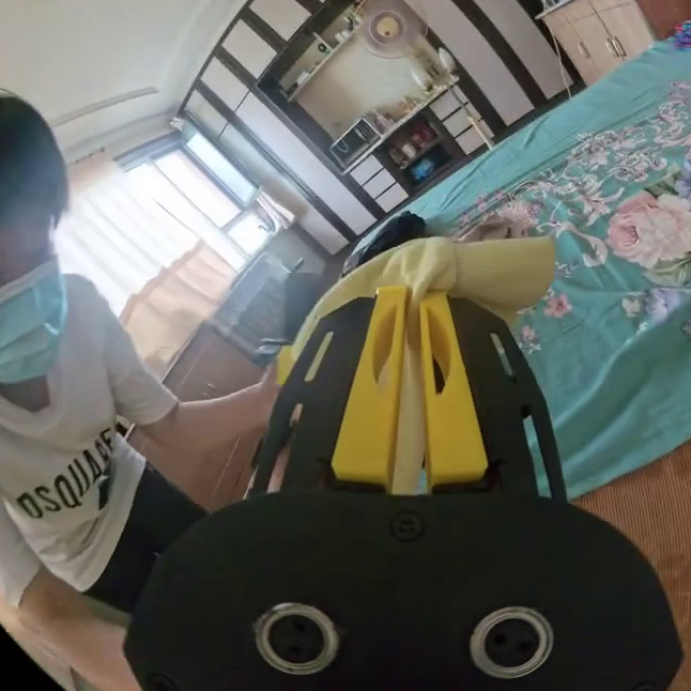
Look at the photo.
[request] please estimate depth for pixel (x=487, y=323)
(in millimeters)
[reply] approximately 89mm
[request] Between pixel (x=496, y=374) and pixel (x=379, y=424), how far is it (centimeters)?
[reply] approximately 3.4cm
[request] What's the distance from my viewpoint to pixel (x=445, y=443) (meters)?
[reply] approximately 0.066m
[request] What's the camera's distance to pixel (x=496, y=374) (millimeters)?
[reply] approximately 76mm
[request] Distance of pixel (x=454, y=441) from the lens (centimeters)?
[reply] approximately 6.6cm
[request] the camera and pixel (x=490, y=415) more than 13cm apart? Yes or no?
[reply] no
